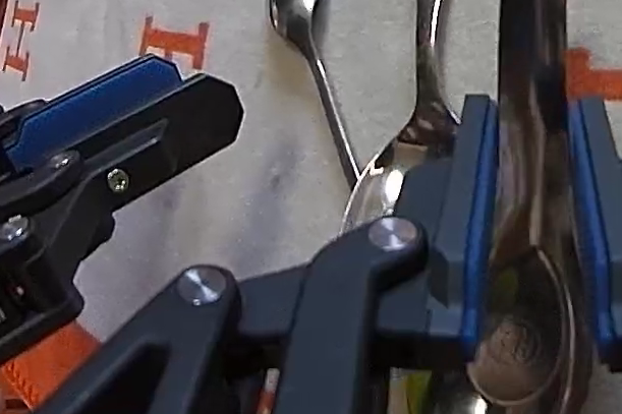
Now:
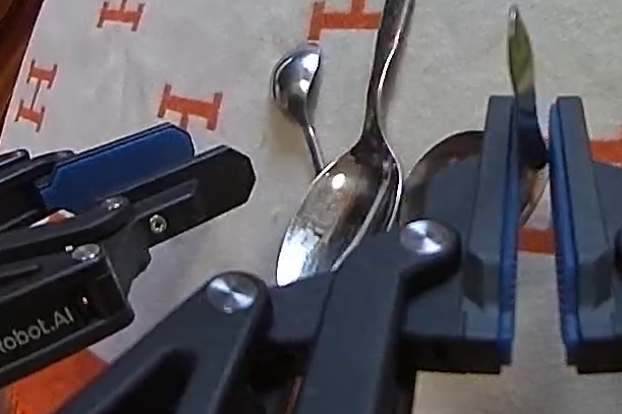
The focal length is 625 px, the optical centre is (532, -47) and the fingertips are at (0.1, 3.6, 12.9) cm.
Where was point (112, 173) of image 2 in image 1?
[82, 122]
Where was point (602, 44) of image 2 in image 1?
out of view
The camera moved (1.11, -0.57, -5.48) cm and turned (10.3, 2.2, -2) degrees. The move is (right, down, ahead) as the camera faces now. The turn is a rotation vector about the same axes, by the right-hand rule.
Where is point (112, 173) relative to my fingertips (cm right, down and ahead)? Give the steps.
Match in image 1: (82, 122)
Lens distortion: too large to triangulate
Estimated depth ~ 16.3 cm
Right of the camera ~ -13.9 cm
Down from the camera ~ 7.3 cm
Offset = (right, down, depth) - fingertips = (-13.9, 7.3, 16.3) - (0.1, 3.6, 12.9) = (-14.0, 3.7, 3.4) cm
Between the fingers? no
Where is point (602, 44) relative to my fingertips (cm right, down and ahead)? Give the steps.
Match in image 1: out of view, so can't triangulate
Estimated depth ~ 19.4 cm
Right of the camera = (x - centre x) * depth / focal length = (602 - 532) * 19.4 / 625 = 2.2 cm
Down from the camera = (y - centre y) * depth / focal length = (44 - (-47)) * 19.4 / 625 = 2.8 cm
Offset = (right, down, depth) - fingertips = (2.2, 2.8, 19.4) - (0.1, 3.6, 12.9) = (2.1, -0.8, 6.5) cm
Between the fingers? no
